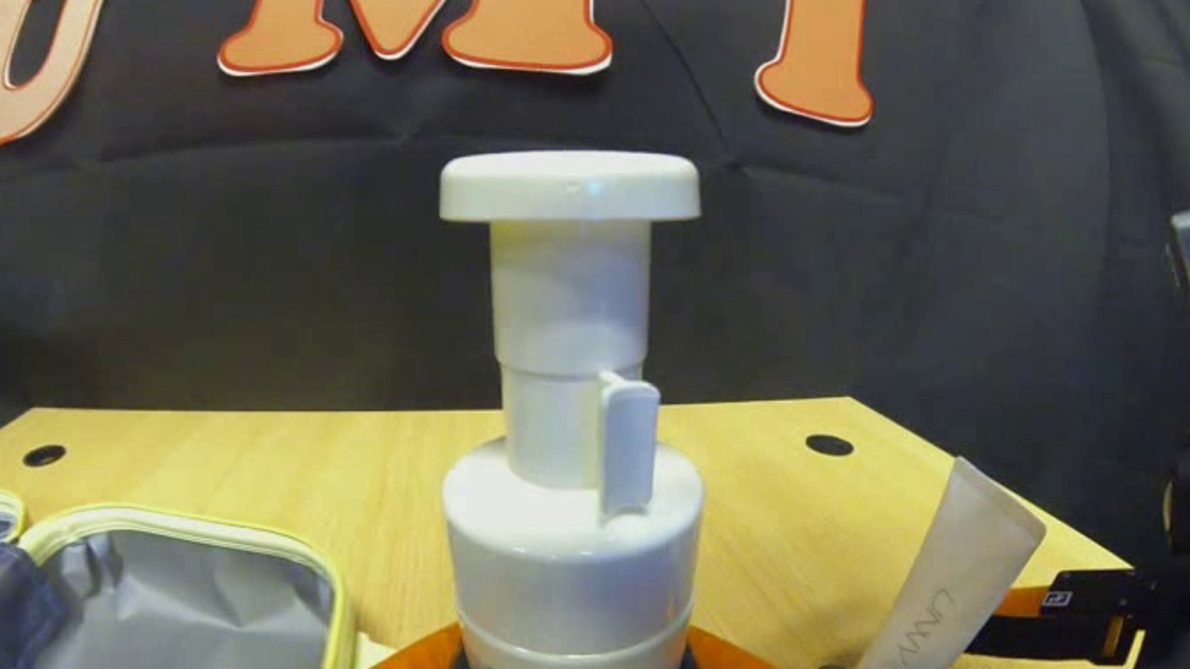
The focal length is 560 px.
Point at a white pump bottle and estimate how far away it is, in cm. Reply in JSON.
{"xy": [569, 500], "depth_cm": 8.6}
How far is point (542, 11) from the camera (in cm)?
43.2
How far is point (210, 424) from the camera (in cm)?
55.4
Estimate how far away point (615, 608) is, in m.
0.084
